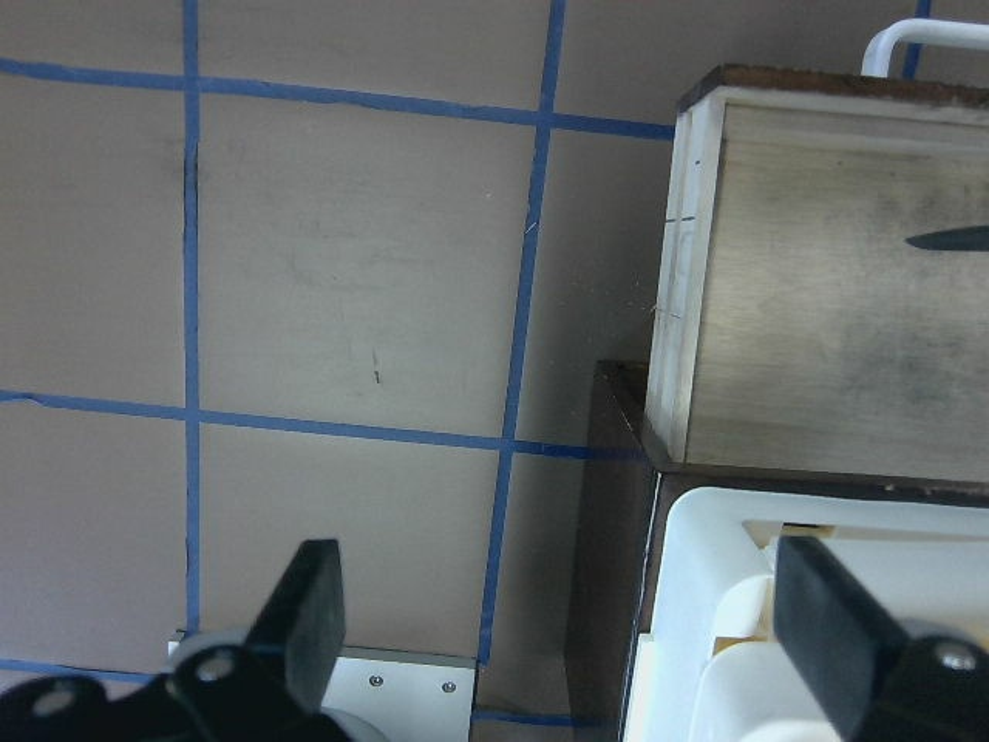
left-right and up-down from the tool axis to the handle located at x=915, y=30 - 17.6 centimetres to the right; 15.7 centimetres up
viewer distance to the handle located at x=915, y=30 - 33.9 centimetres
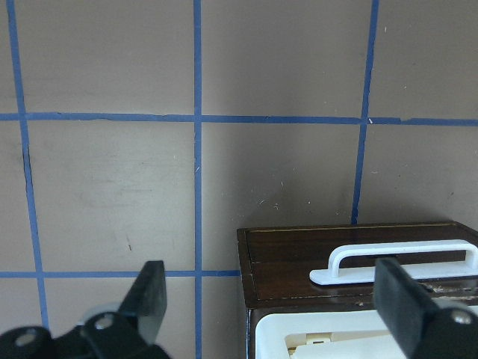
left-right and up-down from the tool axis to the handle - 22.2 centimetres to the right; 12.0 centimetres down
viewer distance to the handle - 41.4 centimetres
